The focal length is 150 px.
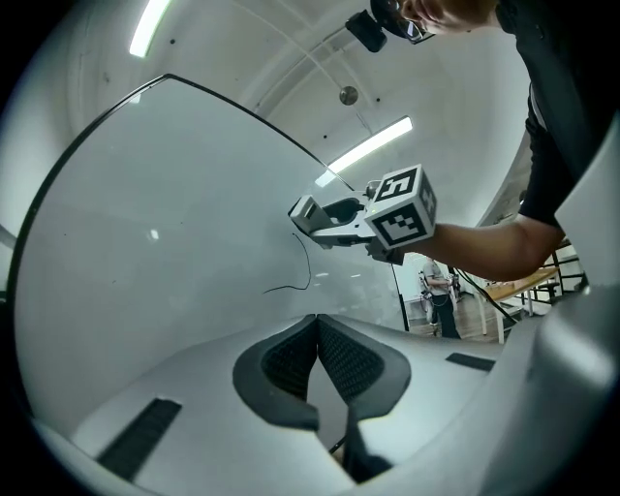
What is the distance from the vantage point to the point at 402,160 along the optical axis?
7.965 ft

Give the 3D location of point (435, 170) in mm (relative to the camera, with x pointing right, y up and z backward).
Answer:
(2915, 1791, -2577)

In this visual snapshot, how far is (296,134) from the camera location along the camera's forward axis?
6.216 feet

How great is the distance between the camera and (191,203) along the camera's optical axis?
18.2 cm

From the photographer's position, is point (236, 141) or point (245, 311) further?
point (236, 141)

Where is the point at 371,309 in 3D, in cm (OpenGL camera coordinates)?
(22.1, -23.2, -48.8)

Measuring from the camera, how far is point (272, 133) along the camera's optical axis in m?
0.395

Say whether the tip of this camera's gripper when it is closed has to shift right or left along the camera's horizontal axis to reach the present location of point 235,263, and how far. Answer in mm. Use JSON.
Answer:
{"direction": "left", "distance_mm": 125}

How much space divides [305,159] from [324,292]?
1.501 feet

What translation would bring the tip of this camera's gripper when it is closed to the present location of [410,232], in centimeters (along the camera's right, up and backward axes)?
(11.6, 7.1, -5.2)

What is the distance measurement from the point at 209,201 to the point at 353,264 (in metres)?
0.438

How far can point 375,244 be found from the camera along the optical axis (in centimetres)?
21.6

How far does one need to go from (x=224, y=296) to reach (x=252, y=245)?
97 millimetres

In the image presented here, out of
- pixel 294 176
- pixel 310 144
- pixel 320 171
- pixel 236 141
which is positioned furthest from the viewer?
pixel 310 144

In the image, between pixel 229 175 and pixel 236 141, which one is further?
pixel 236 141

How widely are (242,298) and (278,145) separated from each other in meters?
0.438

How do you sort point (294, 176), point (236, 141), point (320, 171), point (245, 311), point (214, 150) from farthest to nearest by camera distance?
1. point (320, 171)
2. point (294, 176)
3. point (236, 141)
4. point (214, 150)
5. point (245, 311)

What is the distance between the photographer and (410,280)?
379.0 cm

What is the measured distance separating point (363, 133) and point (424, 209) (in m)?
2.634

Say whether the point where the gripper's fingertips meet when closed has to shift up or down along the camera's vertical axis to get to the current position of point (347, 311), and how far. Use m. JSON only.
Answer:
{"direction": "down", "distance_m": 0.128}

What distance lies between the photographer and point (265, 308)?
22.4 cm

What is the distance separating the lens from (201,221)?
189 mm

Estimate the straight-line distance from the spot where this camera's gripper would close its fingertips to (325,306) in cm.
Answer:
23.6

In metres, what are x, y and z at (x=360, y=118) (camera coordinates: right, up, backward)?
(0.741, 1.904, -1.703)

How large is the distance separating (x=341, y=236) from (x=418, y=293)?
4.732 meters

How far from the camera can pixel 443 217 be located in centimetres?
336.1
